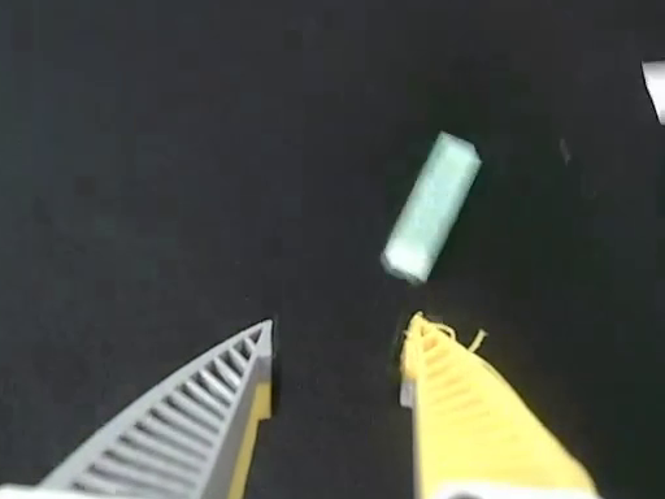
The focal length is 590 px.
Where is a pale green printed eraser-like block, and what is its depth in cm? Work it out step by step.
Location: (429, 215)
Edge pixels: (399, 276), (464, 141)
Size in pixels = sqrt((464 - 399)^2 + (276 - 141)^2) = 150 px
Actual size: about 6.3 cm
Depth = focal length * actual size / size in pixels = 590 * 6.3 / 150 = 24.8 cm
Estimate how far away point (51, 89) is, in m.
0.26
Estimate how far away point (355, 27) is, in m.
0.26
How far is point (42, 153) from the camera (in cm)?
25.6
